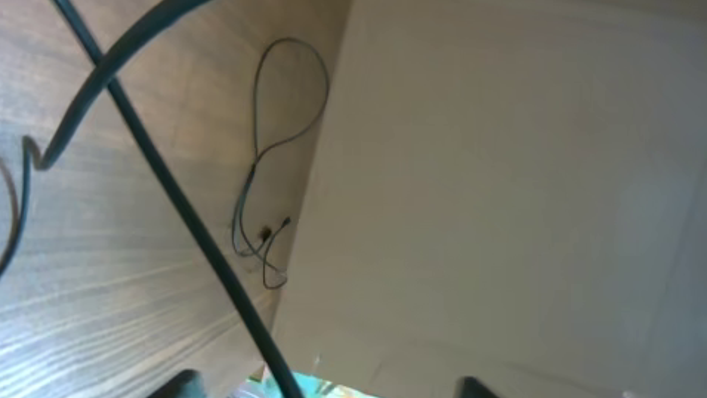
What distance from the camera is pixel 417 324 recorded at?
0.900 meters

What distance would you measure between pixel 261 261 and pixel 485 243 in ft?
1.320

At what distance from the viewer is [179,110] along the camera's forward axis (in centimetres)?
45.9

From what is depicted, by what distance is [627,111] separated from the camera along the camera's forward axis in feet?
2.741

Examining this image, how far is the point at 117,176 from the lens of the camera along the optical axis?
1.287 ft

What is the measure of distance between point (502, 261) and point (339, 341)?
0.345m

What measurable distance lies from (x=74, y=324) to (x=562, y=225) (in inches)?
30.08

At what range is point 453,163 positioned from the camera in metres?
0.880

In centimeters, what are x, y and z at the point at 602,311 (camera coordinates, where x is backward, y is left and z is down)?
(-84.9, -43.9, 19.9)

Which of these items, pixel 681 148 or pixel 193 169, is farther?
pixel 681 148

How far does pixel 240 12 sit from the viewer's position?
0.525 m

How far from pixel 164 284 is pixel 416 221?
19.81 inches

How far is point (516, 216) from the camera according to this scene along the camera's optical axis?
86.4 centimetres

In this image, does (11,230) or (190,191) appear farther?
(190,191)

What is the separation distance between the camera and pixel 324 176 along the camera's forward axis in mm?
922

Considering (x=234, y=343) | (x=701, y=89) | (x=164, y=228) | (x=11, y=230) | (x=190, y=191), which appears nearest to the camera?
(x=11, y=230)

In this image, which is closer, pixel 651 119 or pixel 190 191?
pixel 190 191

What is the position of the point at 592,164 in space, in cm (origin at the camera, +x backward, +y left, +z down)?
(-84.5, -41.1, -5.8)

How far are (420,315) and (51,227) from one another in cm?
69.1

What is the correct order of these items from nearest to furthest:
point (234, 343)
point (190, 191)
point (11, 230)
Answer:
point (11, 230) < point (190, 191) < point (234, 343)

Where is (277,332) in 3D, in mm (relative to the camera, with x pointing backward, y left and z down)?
(-961, 156, 272)

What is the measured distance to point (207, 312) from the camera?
63.0 centimetres

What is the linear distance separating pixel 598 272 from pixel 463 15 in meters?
0.512
